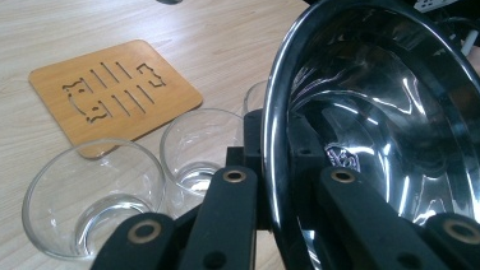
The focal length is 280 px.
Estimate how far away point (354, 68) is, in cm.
16.9
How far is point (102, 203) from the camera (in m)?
0.23
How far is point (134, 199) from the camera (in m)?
0.24
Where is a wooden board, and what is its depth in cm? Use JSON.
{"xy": [115, 92], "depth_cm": 30.7}
